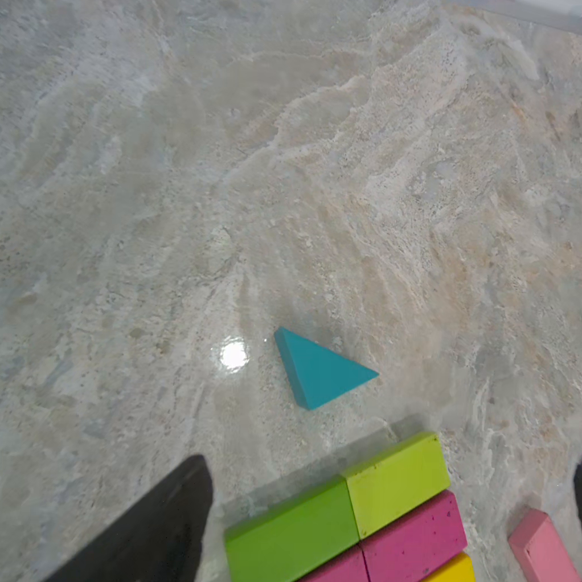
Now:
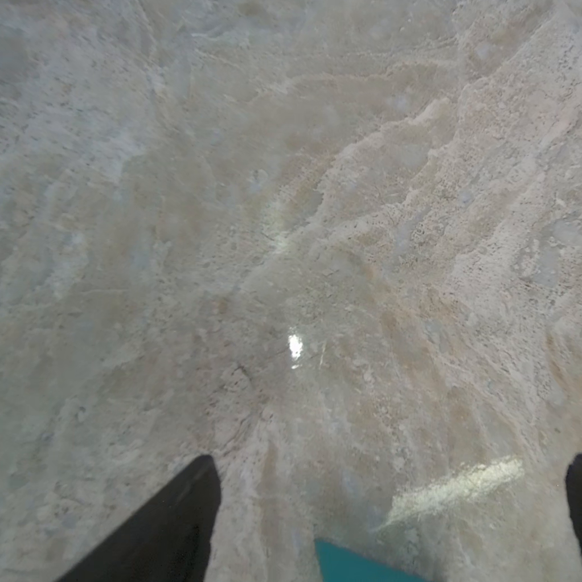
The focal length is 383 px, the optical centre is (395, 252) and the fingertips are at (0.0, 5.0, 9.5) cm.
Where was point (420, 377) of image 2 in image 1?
[343, 248]
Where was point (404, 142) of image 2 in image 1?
[333, 101]
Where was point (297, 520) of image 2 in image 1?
[262, 323]
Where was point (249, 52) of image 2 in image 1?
[226, 32]
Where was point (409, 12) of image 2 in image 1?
[337, 16]
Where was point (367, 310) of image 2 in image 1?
[308, 203]
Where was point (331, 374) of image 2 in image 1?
[284, 239]
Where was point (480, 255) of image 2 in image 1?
[385, 177]
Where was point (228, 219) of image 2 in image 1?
[214, 137]
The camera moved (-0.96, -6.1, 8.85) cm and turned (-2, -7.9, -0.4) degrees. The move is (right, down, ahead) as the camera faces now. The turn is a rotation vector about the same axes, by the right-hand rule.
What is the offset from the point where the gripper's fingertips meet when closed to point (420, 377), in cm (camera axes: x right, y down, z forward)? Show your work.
Same point in image 1: (343, 248)
Lens distortion: small
With the camera's turn undone = (343, 248) rotated by (2, 7.9, 0.4) degrees = (396, 235)
Parallax in y = 235 - 377 = -142 px
Pixels from centre = 235 - 252 = -17 px
Depth = (focal length * move down - pixels from centre * move ahead) / parallax = (383 * (-6.1) - (-17) * 8.85) / (-142) = (-2336.3 - (-150.45)) / (-142) = -2185.85 / (-142) = 15.4 cm
Right of the camera ~ 1.0 cm
Down from the camera ~ 4.7 cm
From the fingertips = (right, down, depth) - fingertips = (1.0, 4.7, 15.4) - (0.0, 5.0, 9.5) = (1.0, -0.3, 5.9) cm
If I closed now, would that point be between the fingertips? no
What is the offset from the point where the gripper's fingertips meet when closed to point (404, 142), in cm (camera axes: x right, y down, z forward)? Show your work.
Same point in image 1: (333, 101)
Lens distortion: small, but non-square pixels can throw off triangulation
Depth by eye ~ 18.2 cm
Right of the camera ~ 0.4 cm
Down from the camera ~ -4.9 cm
From the fingertips = (right, down, depth) - fingertips = (0.4, -4.9, 18.2) - (0.0, 5.0, 9.5) = (0.4, -9.9, 8.7) cm
If I closed now, would that point be between the fingertips? no
